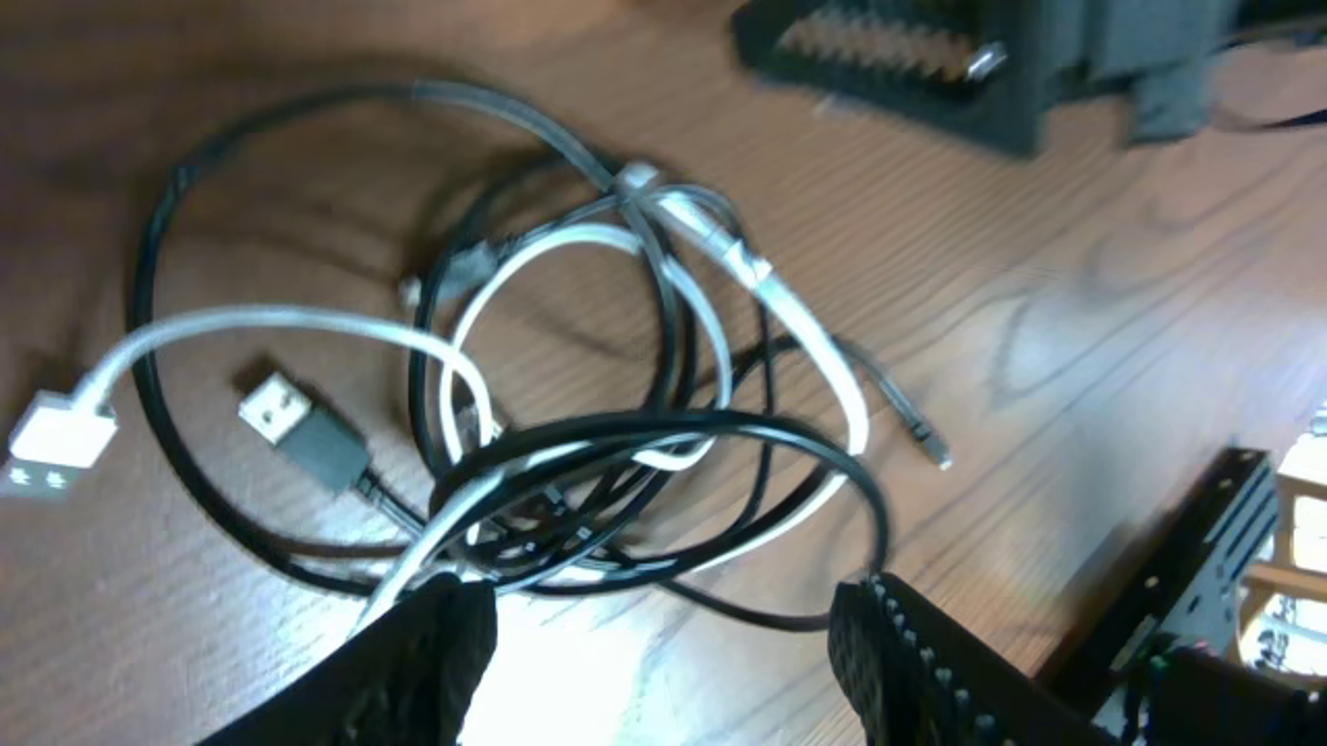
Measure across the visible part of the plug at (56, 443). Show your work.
True size ≈ 2.3 cm
Endpoints: (23, 496), (79, 408)
Apparent size = sqrt((79 - 23)^2 + (496 - 408)^2) = 104 px
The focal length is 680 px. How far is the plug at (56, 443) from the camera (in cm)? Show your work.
Depth = focal length * true size / apparent size = 680 * 2.3 / 104 = 15.0 cm
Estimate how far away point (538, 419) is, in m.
0.213
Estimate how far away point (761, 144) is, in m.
0.251
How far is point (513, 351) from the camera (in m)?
0.207
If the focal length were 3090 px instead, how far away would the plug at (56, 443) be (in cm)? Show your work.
Depth = focal length * true size / apparent size = 3090 * 2.3 / 104 = 68.3 cm
